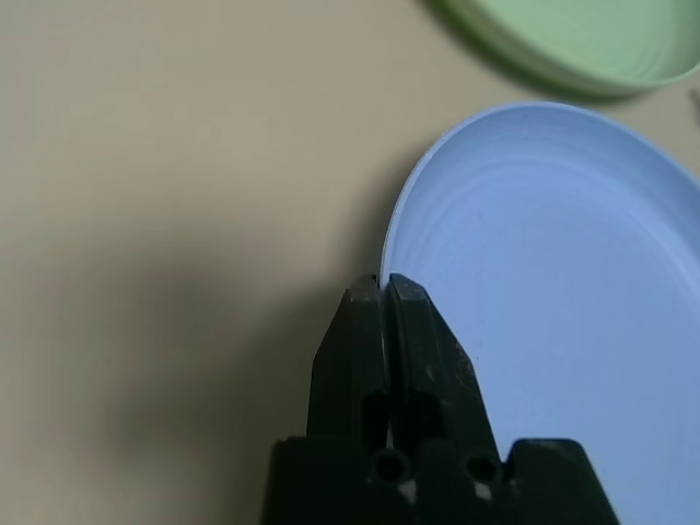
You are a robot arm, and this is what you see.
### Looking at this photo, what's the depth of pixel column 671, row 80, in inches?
8.5 in

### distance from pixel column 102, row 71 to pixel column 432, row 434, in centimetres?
16.9 cm

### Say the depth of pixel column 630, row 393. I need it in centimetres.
15.9 cm

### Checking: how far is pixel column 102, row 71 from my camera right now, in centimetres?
15.9 cm

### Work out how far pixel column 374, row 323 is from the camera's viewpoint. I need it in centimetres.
9.8 cm

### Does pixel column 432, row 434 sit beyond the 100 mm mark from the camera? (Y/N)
N

